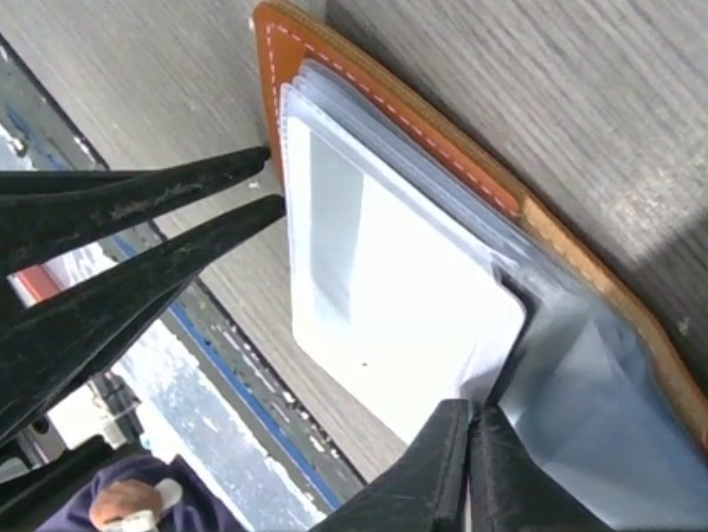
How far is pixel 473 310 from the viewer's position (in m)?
0.121

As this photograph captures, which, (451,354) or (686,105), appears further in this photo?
(451,354)

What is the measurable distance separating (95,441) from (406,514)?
1.094 meters

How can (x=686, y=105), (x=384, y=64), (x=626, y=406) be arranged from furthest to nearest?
(x=384, y=64) → (x=626, y=406) → (x=686, y=105)

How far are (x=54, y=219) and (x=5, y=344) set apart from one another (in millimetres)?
26

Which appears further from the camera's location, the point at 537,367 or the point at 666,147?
the point at 537,367

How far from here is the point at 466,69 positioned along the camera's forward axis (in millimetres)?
108

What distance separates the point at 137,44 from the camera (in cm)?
21.5

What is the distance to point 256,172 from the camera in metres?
0.181

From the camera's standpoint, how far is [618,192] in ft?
0.312

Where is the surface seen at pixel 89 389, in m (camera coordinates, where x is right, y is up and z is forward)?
(-0.344, -0.167, 1.026)

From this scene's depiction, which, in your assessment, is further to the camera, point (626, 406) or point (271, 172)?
point (271, 172)

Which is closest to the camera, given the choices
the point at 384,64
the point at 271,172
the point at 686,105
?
the point at 686,105

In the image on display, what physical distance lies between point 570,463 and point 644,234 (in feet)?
0.151

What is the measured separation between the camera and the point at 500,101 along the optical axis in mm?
105

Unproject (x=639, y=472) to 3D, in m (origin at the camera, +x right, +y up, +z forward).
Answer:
(0.045, -0.032, 0.106)

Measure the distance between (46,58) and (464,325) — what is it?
0.237 m

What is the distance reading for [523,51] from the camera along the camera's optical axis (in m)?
0.096

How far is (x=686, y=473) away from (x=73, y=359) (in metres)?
0.121

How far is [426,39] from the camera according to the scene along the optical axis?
111 mm

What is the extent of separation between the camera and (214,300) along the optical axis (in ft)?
1.051

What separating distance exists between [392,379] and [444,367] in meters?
0.026

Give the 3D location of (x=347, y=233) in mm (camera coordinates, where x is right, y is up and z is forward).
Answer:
(-1, 6, 141)
